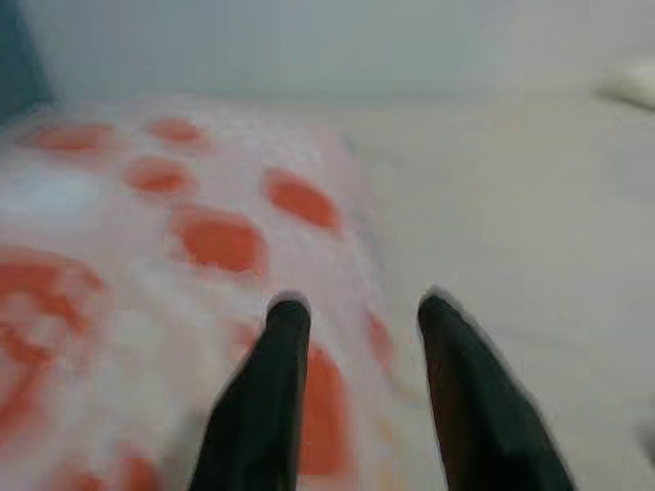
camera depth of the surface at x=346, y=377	7 in
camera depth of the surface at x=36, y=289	6 in
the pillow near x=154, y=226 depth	8 in
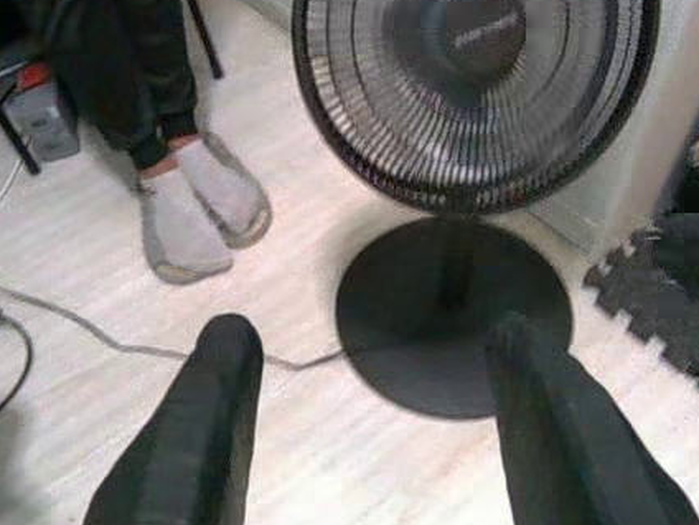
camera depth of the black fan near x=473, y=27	22 in
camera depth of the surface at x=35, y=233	42 in
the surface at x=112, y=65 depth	35 in
